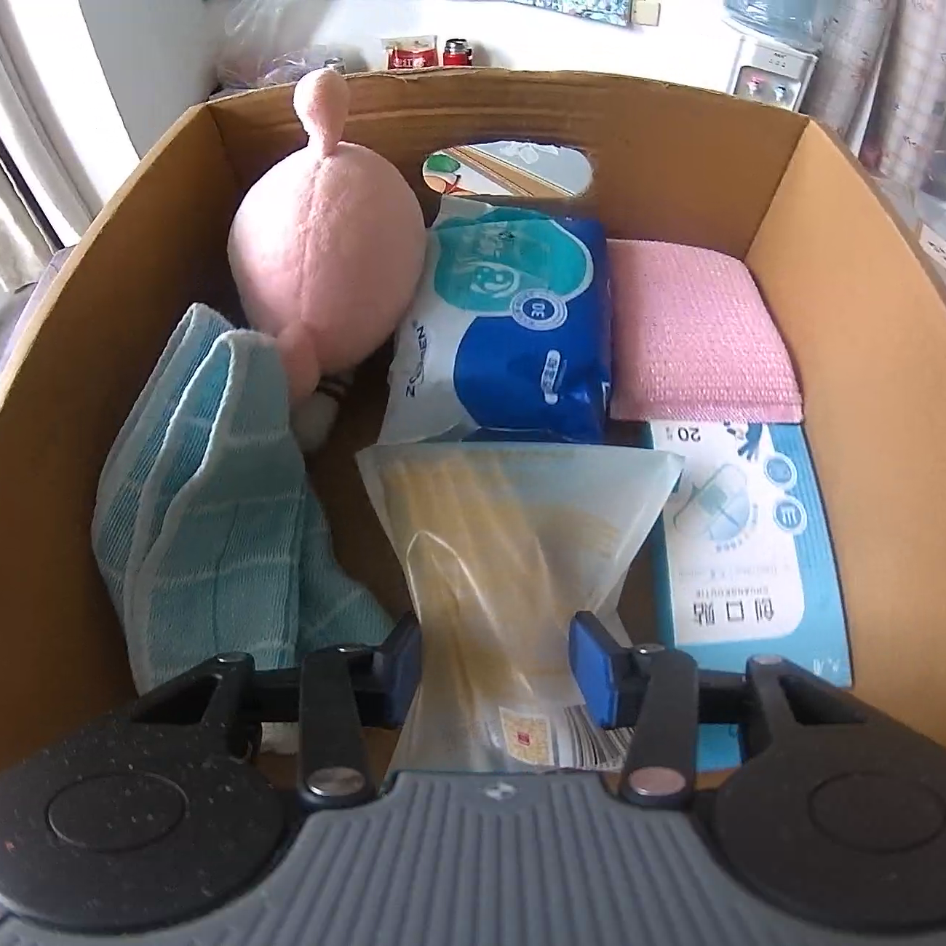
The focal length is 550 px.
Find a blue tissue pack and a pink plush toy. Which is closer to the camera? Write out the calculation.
Blue tissue pack: pixel (502, 340), depth ~ 19.0 cm
Pink plush toy: pixel (329, 238), depth ~ 16.3 cm
Depths: 16.3 < 19.0
Closer: pink plush toy
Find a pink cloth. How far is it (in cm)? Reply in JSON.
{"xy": [701, 349], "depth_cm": 22.0}
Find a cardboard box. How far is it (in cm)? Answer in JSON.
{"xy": [943, 553], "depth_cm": 12.1}
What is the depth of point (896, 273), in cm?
13.8
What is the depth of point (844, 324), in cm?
17.2
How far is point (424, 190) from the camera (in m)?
0.223
